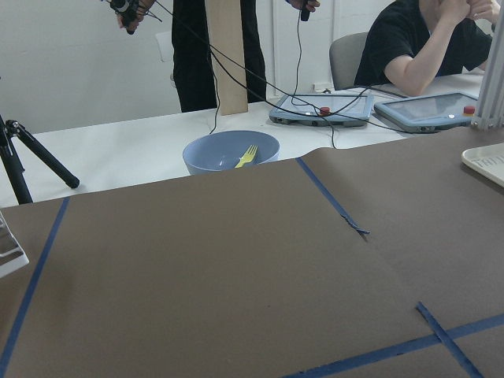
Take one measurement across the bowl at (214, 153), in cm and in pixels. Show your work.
Real span ≈ 19.4 cm
Opposite edges: (183, 158), (277, 141)
Span in the image = √((277 − 183)² + (158 − 141)²) = 96 px
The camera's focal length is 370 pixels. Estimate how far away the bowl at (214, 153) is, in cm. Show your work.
Distance from the camera = focal length × real span / span in the image = 370 × 19.4 / 96 = 74.8 cm
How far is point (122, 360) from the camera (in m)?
0.335
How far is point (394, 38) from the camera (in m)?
1.266
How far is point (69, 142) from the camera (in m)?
1.088
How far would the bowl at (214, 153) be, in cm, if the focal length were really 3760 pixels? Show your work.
Distance from the camera = focal length × real span / span in the image = 3760 × 19.4 / 96 = 759.8 cm
